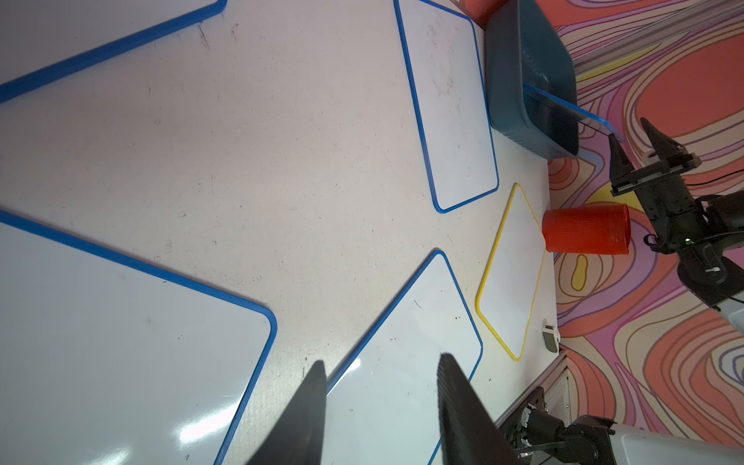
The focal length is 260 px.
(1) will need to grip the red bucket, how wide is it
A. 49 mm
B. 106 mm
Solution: B.
